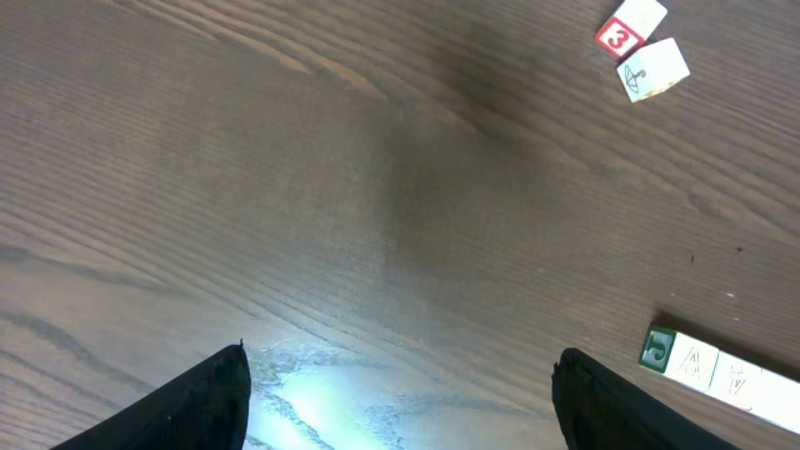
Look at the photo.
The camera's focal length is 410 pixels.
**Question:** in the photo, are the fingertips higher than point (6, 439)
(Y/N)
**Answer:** Y

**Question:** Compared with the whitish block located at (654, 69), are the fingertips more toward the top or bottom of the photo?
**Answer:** bottom

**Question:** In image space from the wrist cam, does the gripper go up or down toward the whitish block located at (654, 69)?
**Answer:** up

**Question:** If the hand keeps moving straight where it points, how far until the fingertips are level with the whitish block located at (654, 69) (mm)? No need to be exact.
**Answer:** 236

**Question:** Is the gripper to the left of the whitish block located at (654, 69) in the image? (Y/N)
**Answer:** Y

